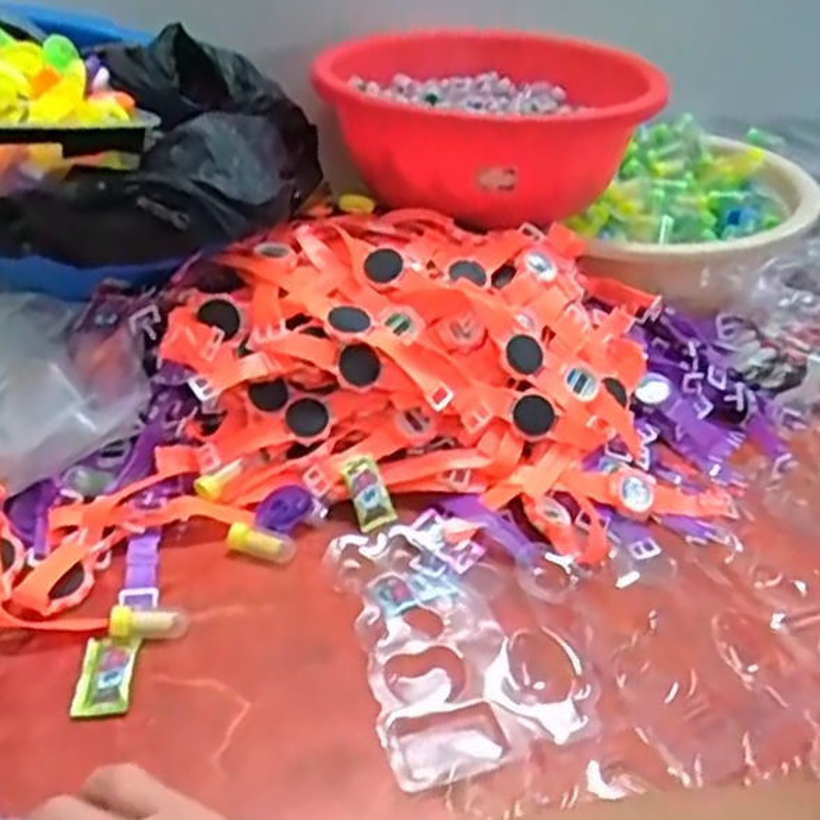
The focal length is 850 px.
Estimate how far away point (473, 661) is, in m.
0.528
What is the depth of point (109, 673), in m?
0.498
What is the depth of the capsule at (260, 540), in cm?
59.1
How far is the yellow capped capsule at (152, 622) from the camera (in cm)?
52.7
